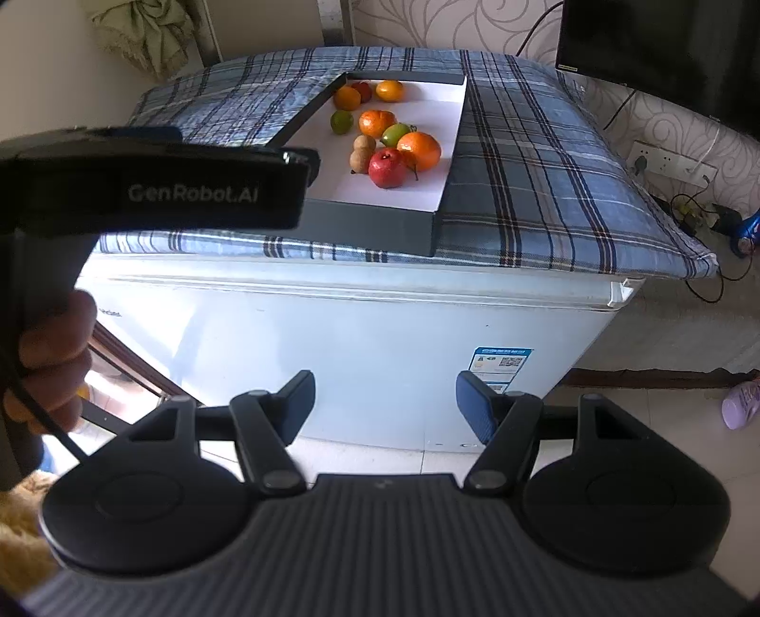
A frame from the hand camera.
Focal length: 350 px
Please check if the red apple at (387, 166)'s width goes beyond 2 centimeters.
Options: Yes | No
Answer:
Yes
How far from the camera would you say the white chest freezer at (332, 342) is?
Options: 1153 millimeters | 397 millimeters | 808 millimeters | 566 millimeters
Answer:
397 millimeters
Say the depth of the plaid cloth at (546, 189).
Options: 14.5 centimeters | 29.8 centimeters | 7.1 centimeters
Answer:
29.8 centimeters
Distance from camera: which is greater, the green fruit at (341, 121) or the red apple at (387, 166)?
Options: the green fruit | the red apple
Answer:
the green fruit
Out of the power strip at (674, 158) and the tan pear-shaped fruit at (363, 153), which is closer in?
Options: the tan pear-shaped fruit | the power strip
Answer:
the tan pear-shaped fruit
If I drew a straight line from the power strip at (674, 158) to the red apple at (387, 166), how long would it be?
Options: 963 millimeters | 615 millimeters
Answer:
963 millimeters
